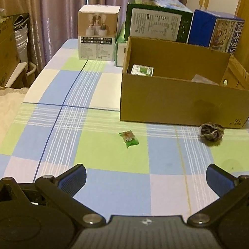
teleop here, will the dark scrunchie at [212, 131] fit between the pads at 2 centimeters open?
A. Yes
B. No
B
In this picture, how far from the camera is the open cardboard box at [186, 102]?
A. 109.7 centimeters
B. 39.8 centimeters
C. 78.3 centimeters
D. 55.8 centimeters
B
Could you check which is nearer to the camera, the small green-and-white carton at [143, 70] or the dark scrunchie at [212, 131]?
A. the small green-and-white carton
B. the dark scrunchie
B
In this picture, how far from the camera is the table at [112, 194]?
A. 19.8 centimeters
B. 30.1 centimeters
B
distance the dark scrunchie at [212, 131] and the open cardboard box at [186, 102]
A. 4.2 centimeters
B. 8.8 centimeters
B
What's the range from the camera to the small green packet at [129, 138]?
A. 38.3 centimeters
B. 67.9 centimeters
A
